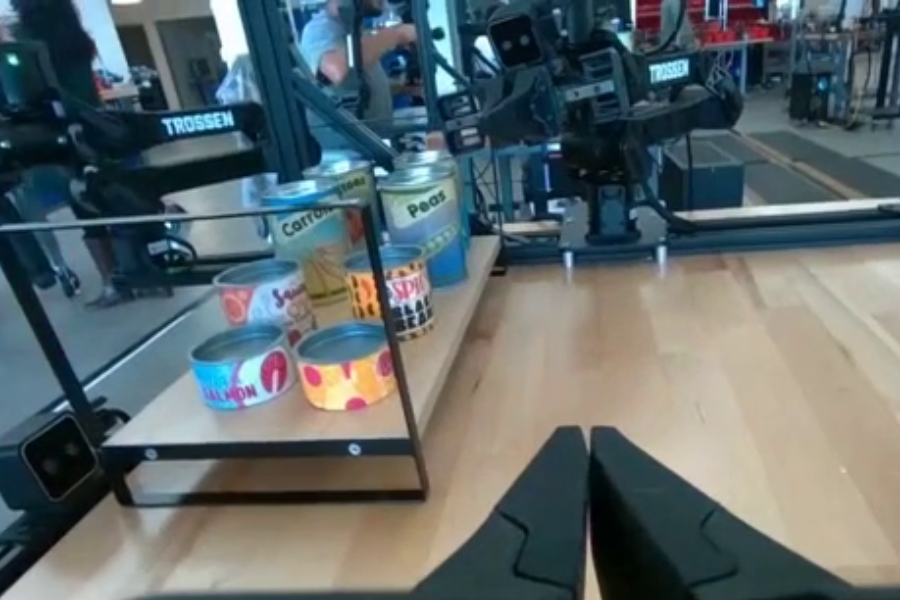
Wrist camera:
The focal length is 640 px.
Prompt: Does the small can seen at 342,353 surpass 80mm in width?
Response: No.

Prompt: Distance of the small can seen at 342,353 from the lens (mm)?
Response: 399mm.

